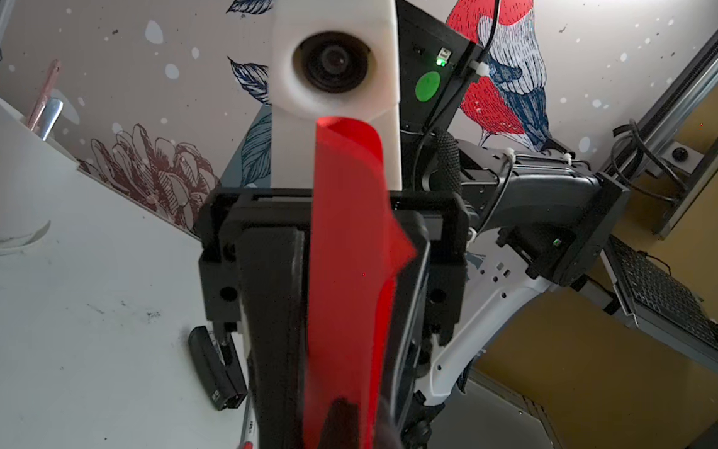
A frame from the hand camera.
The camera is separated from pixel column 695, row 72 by 69.0 cm.
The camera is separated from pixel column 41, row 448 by 40.0 cm.
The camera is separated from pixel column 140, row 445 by 45.1 cm.
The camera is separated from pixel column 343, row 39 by 11.7 cm.
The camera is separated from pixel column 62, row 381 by 44.9 cm.
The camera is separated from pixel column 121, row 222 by 66.2 cm.
